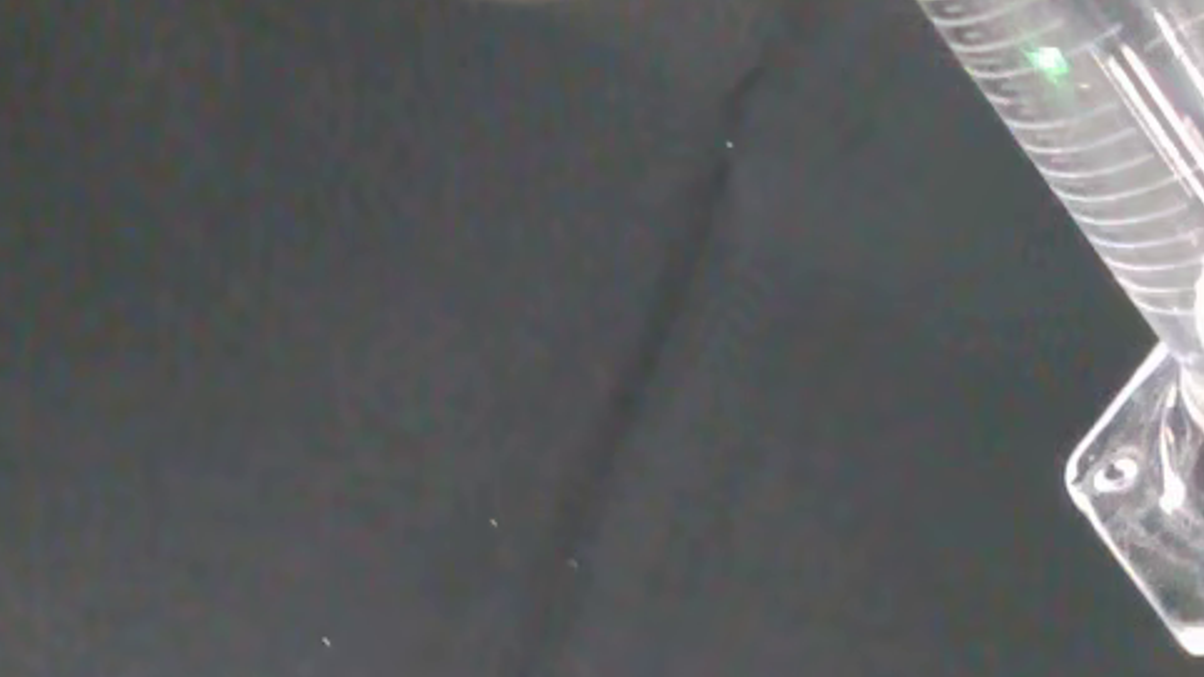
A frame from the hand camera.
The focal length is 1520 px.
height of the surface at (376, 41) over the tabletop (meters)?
About 0.000 metres.
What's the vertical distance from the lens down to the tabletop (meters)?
About 0.281 metres.
